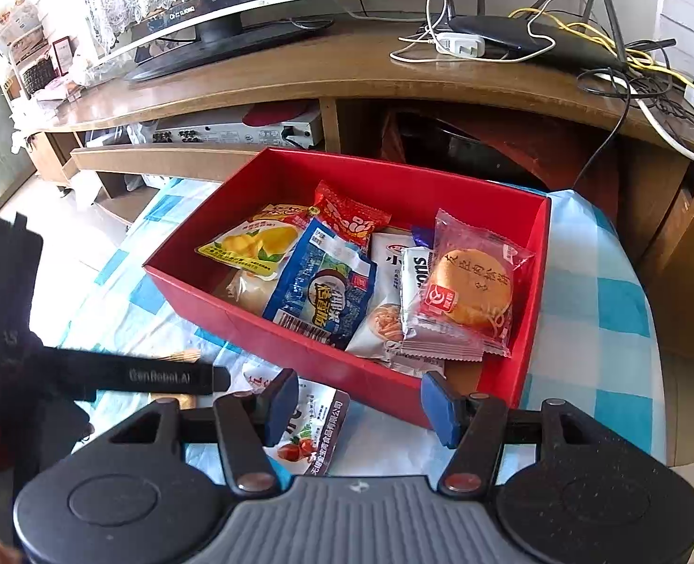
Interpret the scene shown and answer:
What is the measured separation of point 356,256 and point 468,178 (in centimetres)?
11.2

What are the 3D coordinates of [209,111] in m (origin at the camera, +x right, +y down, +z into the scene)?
(-0.209, -0.257, 0.458)

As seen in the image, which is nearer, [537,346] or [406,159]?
[537,346]

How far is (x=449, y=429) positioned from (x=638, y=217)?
1.473 feet

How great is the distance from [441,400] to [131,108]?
546 mm

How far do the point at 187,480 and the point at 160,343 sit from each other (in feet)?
0.883

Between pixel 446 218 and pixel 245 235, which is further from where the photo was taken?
pixel 245 235

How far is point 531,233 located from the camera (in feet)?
0.873

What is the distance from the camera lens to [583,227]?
0.282 meters

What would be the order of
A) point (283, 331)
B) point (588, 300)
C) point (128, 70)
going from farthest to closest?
point (128, 70) > point (588, 300) > point (283, 331)

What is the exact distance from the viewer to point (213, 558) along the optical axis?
0.035 metres

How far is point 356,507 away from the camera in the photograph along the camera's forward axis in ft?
0.160

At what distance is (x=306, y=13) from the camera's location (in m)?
0.595

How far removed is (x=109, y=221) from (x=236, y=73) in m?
0.831

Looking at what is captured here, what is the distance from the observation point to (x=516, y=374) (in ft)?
0.523

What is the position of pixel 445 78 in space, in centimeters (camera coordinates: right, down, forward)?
(8.7, -18.5, 27.2)

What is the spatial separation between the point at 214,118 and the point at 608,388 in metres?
0.547

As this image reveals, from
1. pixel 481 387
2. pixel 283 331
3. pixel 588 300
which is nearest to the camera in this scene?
pixel 283 331

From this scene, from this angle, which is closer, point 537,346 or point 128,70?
point 537,346

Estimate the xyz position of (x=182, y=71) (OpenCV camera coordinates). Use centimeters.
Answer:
(-28.8, -36.8, 48.5)

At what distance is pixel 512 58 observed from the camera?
311mm

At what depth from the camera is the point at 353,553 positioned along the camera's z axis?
38 mm

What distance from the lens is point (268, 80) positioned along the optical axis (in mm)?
327
